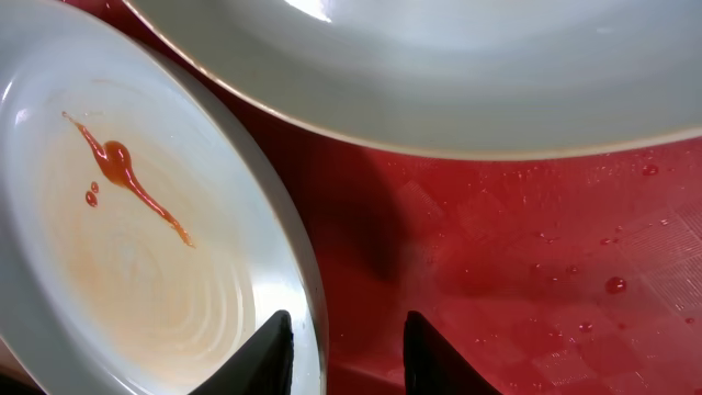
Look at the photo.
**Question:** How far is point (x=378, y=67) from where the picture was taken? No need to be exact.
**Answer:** approximately 8 cm

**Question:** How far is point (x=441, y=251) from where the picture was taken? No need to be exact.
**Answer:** approximately 10 cm

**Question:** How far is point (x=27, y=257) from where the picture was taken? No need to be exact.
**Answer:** approximately 17 cm

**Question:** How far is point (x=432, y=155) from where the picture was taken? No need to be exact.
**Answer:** approximately 7 cm

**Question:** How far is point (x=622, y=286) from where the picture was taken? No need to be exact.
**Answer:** approximately 8 cm

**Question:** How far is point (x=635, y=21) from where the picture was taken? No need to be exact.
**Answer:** approximately 6 cm

